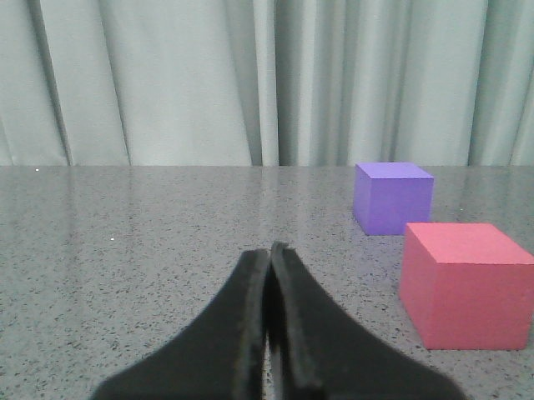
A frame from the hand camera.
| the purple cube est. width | 8.1 cm |
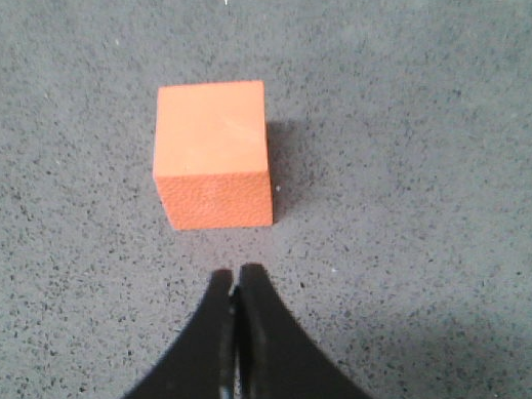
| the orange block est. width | 5.7 cm |
